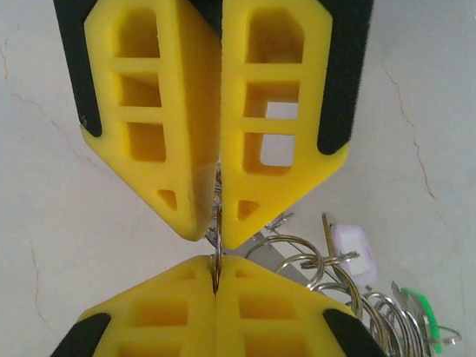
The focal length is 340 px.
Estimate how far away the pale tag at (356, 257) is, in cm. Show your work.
Actual size ~ 4.2 cm
Edges: (342, 224), (368, 285)
Size in the image = sqrt((368 - 342)**2 + (285 - 224)**2) = 66 px
Depth = focal length * actual size / size in the image = 340 * 4.2 / 66 = 21.6 cm
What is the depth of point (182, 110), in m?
0.07
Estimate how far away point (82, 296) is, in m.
0.32
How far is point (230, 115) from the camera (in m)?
0.07
